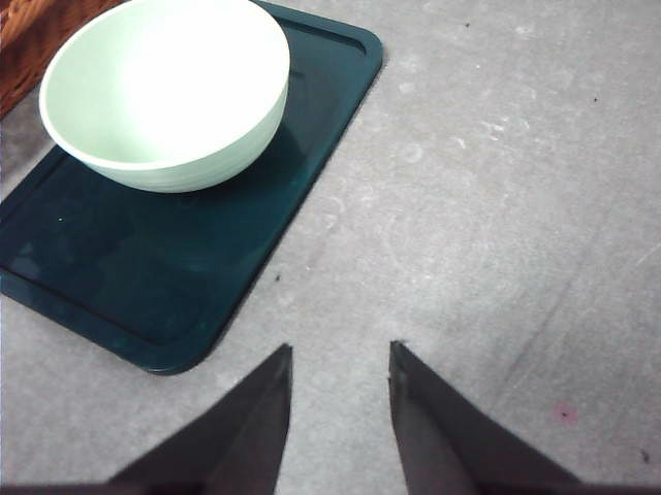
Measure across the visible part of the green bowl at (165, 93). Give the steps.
Actual span ~ 12.2 cm
Edges: (39, 96), (286, 96)
Span in pixels = 286 - 39 = 247 px
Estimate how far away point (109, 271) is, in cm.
26.0
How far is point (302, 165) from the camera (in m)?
0.29
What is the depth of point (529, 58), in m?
0.33
